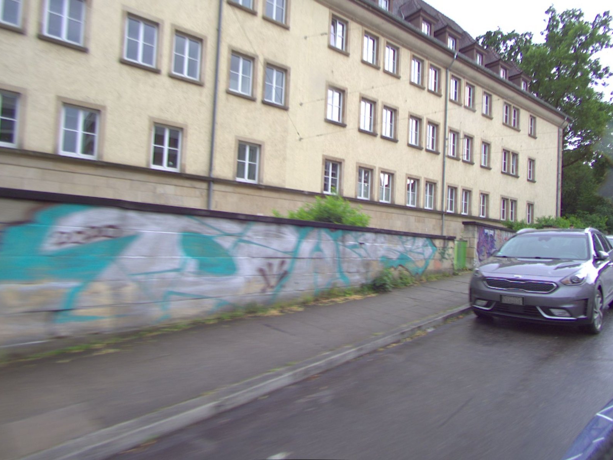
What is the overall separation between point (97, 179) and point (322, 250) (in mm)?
10593

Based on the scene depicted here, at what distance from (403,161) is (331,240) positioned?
58.3 ft

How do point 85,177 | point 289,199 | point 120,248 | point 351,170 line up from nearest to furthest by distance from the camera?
point 120,248 < point 85,177 < point 289,199 < point 351,170

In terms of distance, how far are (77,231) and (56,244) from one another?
0.25m

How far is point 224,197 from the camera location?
16.6 m

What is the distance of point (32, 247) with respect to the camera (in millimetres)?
3854

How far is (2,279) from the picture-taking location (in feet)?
12.1

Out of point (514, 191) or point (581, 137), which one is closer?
point (514, 191)

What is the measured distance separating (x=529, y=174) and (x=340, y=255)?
32.0m

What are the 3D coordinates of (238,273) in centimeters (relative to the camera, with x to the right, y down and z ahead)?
(-102, 63, 570)

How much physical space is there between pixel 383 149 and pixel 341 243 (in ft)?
53.4

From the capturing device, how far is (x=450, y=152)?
86.9ft

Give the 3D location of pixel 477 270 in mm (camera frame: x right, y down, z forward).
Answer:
(2924, 672, 6535)

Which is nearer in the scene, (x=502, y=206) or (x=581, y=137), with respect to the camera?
(x=502, y=206)

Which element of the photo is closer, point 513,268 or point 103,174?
point 513,268

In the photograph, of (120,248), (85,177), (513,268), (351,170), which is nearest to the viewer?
(120,248)

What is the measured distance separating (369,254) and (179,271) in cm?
434

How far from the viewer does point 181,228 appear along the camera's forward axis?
5.03 meters

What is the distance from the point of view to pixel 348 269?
7.62 metres

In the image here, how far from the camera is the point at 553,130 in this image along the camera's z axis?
35732mm

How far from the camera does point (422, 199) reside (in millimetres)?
24635

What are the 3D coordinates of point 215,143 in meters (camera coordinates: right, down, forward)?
(-3.96, -3.61, 16.42)

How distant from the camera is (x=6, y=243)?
3.70 meters
